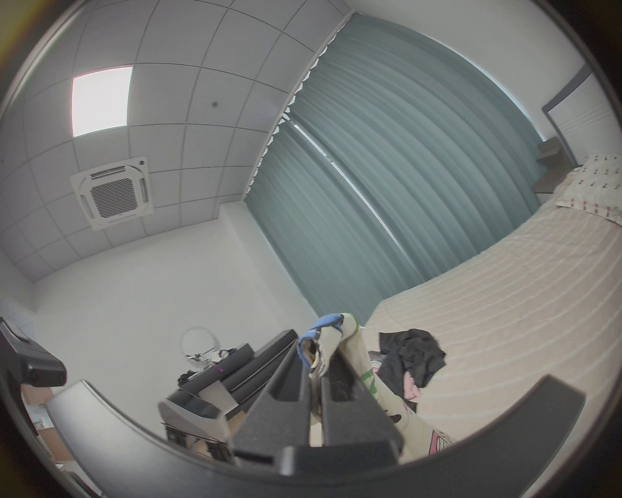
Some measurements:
- Say which is more distant from the camera: the point at (251,116) or the point at (265,346).
- the point at (265,346)
- Say which is more distant from the camera: the point at (432,338) or the point at (181,216).
- the point at (181,216)
- Say which is more distant from the camera: the point at (286,159) or the point at (393,155).
- the point at (286,159)
- So how far away from us is the point at (332,292) in this picture?
- 2.27 m
- What's the length of the vector from the point at (181,216) to the point at (251,116)?
- 1.85 m
